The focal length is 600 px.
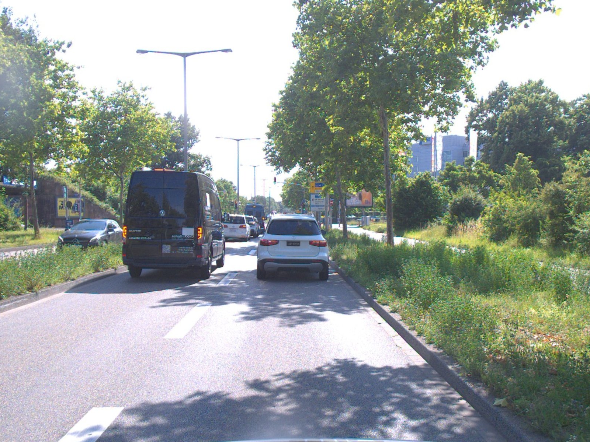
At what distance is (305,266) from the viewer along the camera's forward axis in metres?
14.3

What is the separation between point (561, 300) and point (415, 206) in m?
42.7

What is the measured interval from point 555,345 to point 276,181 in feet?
211

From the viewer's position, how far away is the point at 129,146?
48301 millimetres

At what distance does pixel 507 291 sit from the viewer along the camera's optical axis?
37.8 ft

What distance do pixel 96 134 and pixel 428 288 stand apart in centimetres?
4441

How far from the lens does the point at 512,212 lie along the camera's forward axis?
90.2 ft

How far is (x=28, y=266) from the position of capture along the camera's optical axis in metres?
12.0

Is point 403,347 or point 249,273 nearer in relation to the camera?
point 403,347

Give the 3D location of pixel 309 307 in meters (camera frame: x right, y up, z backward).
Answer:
(0.25, -1.43, -10.38)

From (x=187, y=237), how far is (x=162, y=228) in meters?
0.59

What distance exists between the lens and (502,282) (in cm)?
1155

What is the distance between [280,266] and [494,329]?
7.50 m

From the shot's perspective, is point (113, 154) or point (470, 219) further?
point (113, 154)

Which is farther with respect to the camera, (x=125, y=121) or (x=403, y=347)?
(x=125, y=121)

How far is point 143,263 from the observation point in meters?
13.6

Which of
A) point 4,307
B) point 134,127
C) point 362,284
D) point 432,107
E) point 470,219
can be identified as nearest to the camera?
point 4,307

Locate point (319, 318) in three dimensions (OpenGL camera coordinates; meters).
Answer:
(0.37, -1.44, -9.17)

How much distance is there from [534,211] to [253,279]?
1648 centimetres

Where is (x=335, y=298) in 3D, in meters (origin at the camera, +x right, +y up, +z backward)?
(0.79, -1.45, -11.67)

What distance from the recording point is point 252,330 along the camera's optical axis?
8254 millimetres

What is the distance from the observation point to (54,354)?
6529mm

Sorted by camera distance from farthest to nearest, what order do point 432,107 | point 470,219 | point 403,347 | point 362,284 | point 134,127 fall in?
point 134,127
point 470,219
point 432,107
point 362,284
point 403,347
